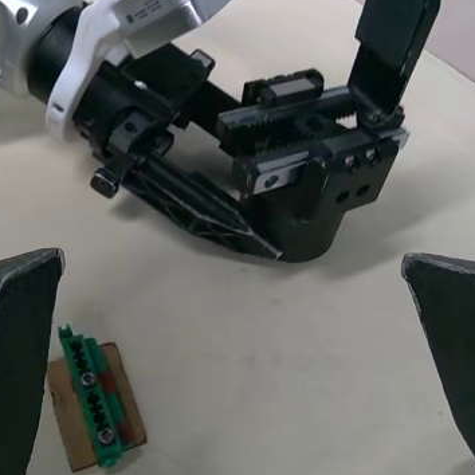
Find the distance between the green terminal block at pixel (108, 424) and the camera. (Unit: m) 0.183 meters
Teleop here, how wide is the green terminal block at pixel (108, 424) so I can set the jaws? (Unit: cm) 1.3 centimeters
